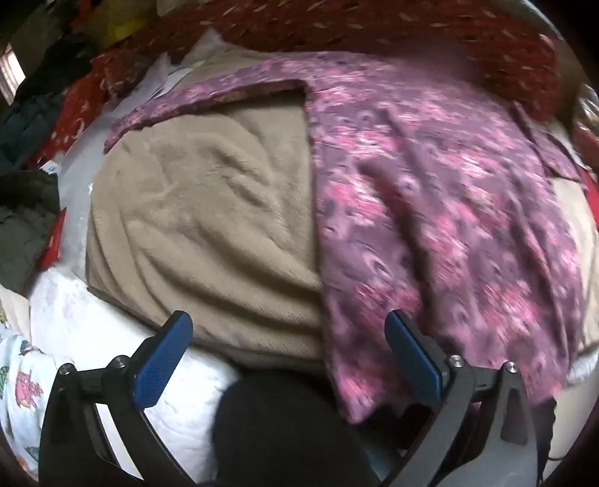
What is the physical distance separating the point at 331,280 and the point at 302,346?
0.051 meters

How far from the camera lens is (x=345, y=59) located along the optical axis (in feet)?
0.912

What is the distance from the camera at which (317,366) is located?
14.7 centimetres

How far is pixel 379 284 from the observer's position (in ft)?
0.434

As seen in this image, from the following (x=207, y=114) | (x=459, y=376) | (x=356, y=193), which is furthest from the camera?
(x=207, y=114)

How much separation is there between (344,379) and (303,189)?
13.8cm

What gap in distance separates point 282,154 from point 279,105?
91 millimetres

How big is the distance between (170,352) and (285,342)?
0.086 m

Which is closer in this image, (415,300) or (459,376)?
(459,376)

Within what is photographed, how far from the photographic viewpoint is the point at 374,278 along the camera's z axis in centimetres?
13.4

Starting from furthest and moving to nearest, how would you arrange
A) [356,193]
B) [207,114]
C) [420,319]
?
[207,114] > [356,193] > [420,319]

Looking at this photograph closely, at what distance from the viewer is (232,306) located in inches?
6.26

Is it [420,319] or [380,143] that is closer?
[420,319]

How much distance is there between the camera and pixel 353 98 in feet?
0.710

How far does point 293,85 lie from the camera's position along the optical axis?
0.754ft

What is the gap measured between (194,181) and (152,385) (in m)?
0.189

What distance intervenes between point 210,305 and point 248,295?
0.035m

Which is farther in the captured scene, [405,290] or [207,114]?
[207,114]

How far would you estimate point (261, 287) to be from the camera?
15.7 cm

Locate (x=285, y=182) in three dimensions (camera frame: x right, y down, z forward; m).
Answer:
(-0.008, -0.051, 0.181)

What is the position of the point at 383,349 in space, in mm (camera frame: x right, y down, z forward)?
(54, 63, 122)

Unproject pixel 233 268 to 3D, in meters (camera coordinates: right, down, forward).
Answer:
(-0.046, 0.017, 0.166)

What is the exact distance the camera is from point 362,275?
0.135 meters
